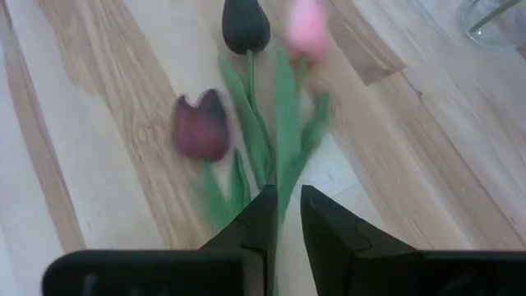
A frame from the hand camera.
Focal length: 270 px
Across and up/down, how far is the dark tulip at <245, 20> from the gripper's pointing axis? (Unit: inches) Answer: left: 0.9 inches / up: 2.9 inches
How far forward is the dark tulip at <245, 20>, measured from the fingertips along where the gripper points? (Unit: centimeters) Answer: 10.4 centimeters
